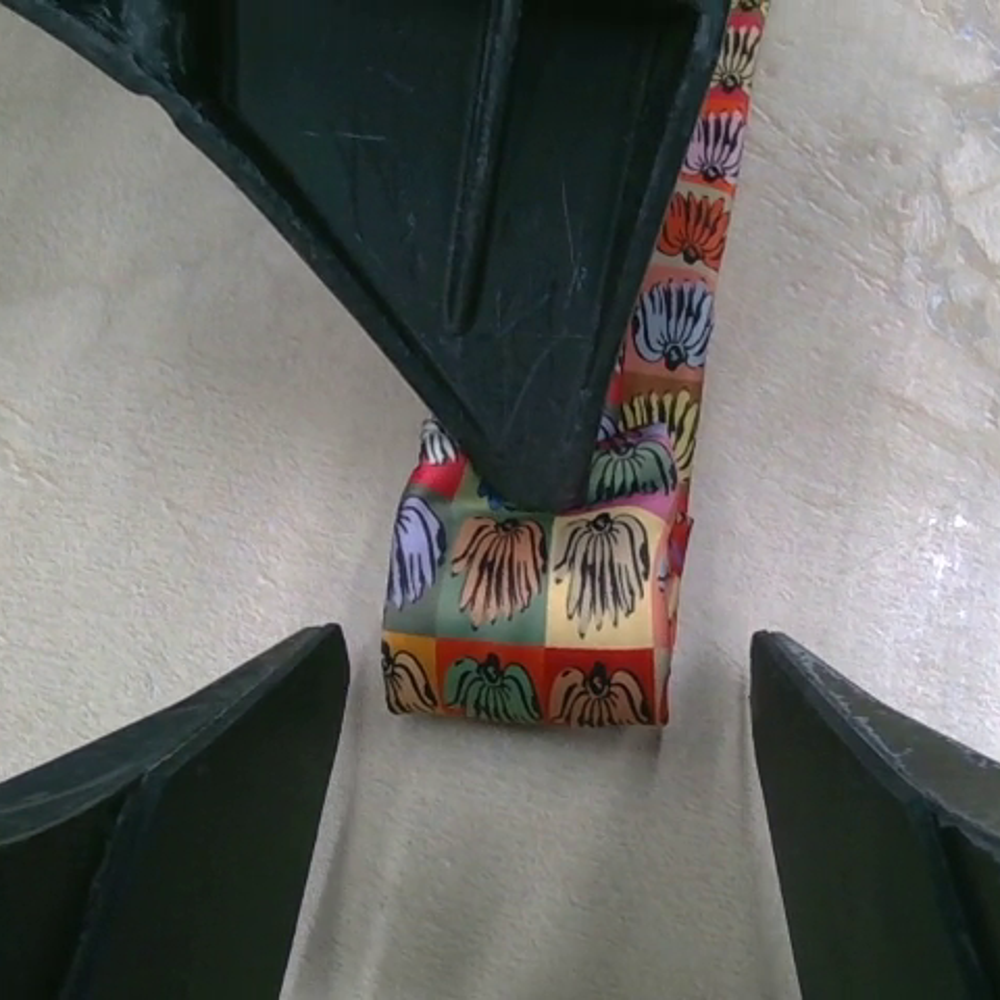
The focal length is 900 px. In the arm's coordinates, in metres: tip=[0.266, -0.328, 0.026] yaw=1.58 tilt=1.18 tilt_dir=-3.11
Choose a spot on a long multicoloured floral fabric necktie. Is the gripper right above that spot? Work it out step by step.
Long multicoloured floral fabric necktie: pixel (530, 594)
Spot straight below the gripper: (543, 651)
Error right in the image ≈ -0.001 m
Error up in the image ≈ 0.006 m
Image right, in the arm's axes = (cos(yaw), sin(yaw)) = (cos(1.58), sin(1.58)) = (-0.009, 1.000)
Image up, in the arm's axes = (-sin(yaw), cos(yaw)) = (-1.000, -0.009)
Move = error right * image right + error up * image up = -0.001 * (-0.009, 1.000) + 0.006 * (-1.000, -0.009) = (-0.006, -0.001) m
Target = tip + move = (0.266, -0.328) + (-0.006, -0.001) = (0.260, -0.329) m
Length of the move = sqrt((-0.006)^2 + (-0.001)^2) = 0.006 m
Lined up (within 0.02 m)? 0.006 < 0.02, so yes
